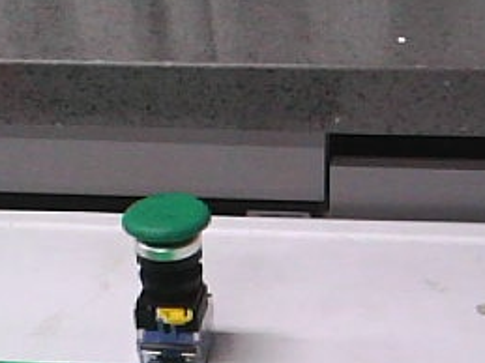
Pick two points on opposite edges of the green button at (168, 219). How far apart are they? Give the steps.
Real span: about 3.7 cm
Endpoints: (122, 219), (208, 219)
Span in the image = 208 - 122 = 86 px
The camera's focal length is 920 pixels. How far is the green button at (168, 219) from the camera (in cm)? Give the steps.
Distance from the camera = focal length * real span / span in the image = 920 * 3.7 / 86 = 39.6 cm
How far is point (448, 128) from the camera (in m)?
0.506
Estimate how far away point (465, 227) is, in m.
0.537
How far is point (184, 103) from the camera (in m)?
0.519
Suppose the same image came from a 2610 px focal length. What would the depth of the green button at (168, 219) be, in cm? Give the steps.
Distance from the camera = focal length * real span / span in the image = 2610 * 3.7 / 86 = 112.3 cm
